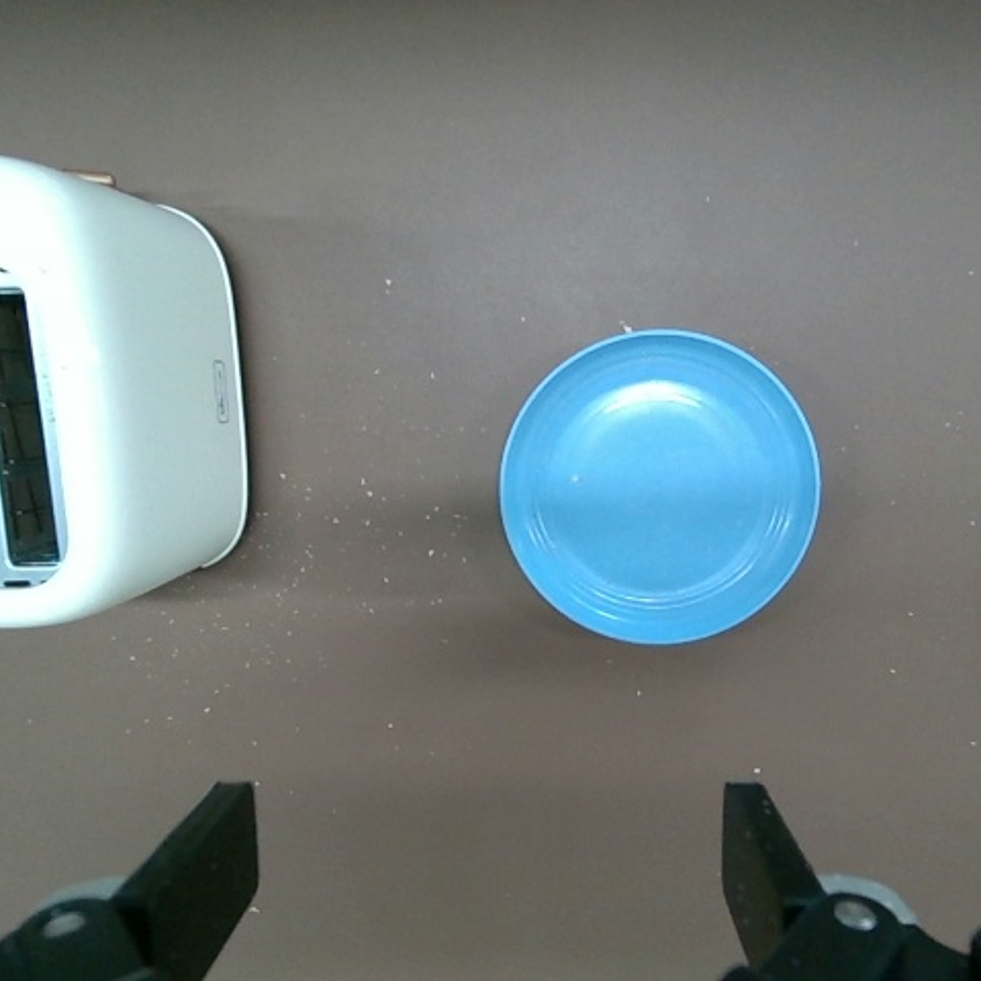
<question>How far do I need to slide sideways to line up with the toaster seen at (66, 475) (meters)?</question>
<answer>0.210 m to the left</answer>
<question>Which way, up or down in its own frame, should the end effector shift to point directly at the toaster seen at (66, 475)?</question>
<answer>up</answer>
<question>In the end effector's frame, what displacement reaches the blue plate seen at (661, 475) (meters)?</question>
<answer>0.086 m to the right, 0.048 m up, 0.351 m forward</answer>
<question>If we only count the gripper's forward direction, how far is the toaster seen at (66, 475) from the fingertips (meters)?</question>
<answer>about 0.204 m</answer>
